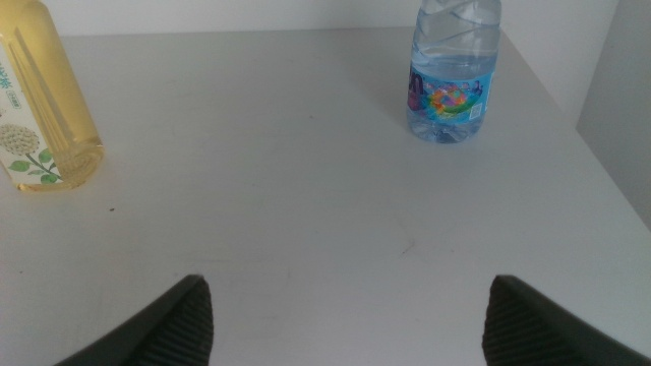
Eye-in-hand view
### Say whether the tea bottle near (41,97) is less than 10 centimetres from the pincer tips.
no

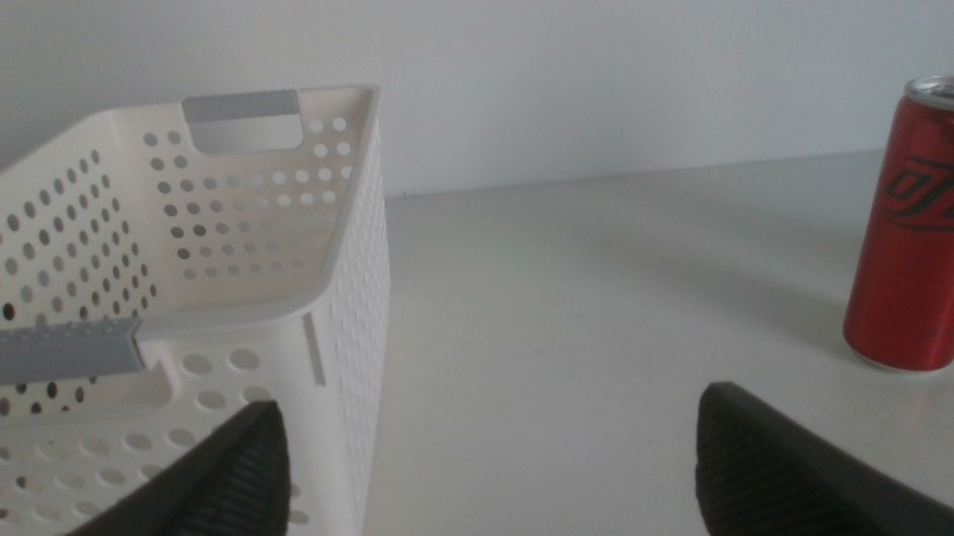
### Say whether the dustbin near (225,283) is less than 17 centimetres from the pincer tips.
no

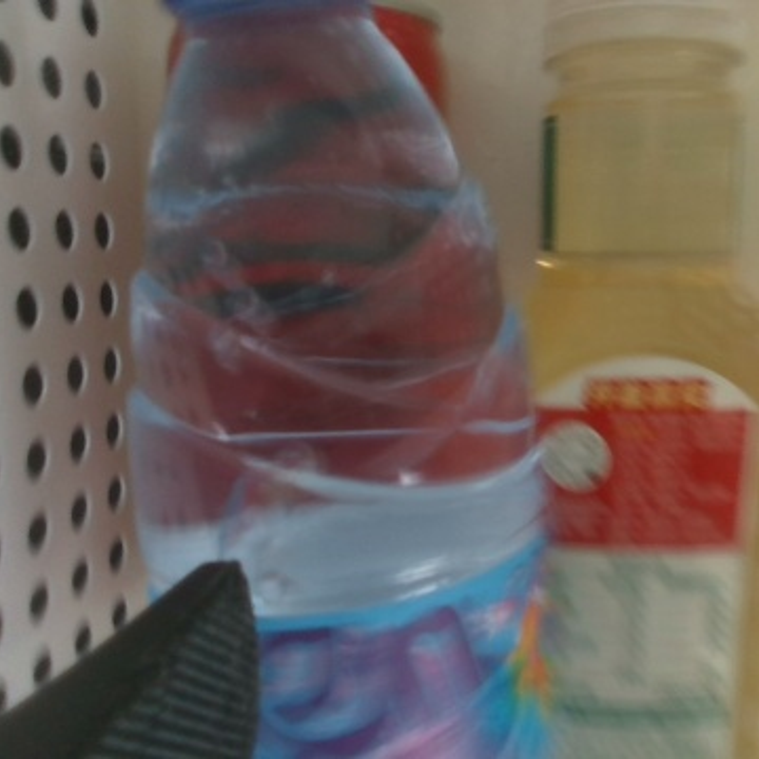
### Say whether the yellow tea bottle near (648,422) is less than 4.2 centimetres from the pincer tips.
no

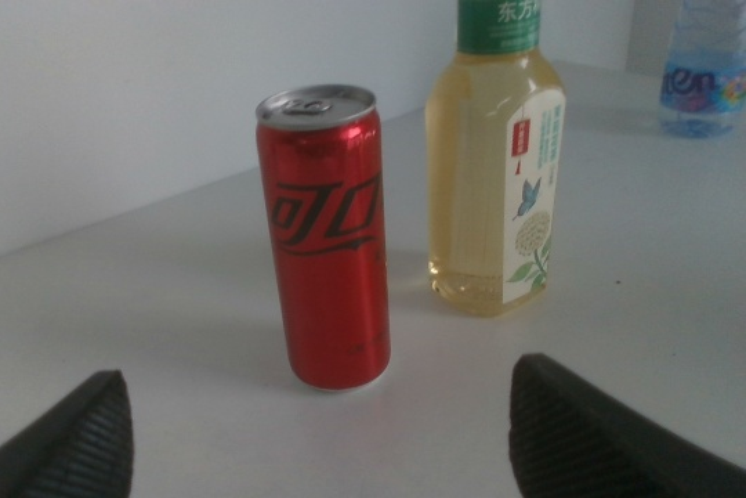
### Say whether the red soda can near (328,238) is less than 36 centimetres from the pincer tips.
yes

